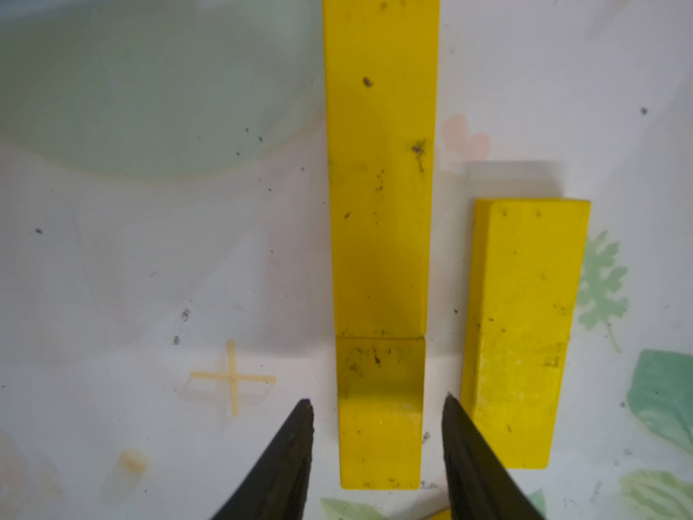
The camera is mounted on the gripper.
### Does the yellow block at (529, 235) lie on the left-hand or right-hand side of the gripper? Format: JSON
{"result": "right"}

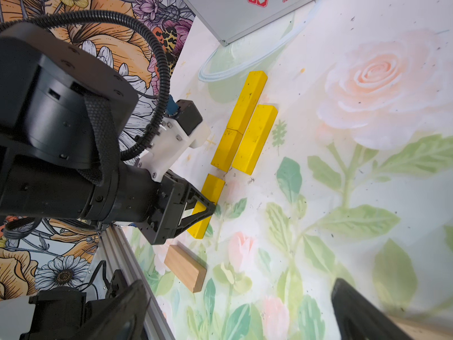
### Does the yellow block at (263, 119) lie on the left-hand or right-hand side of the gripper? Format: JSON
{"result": "right"}

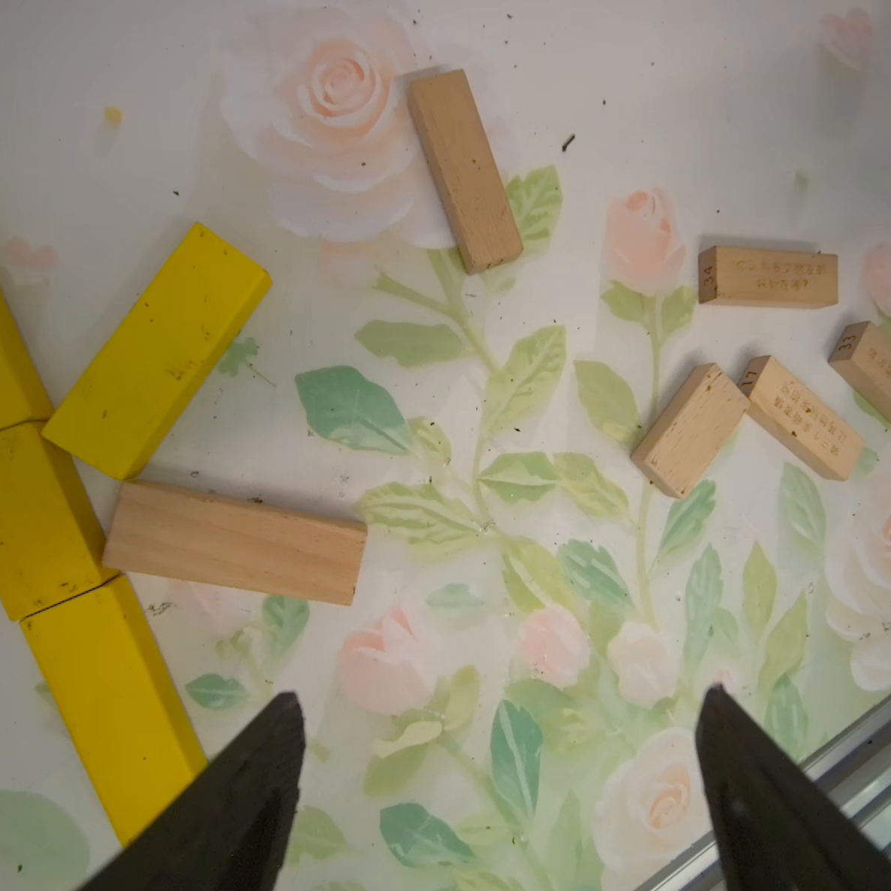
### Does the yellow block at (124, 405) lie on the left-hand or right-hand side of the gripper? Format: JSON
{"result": "left"}

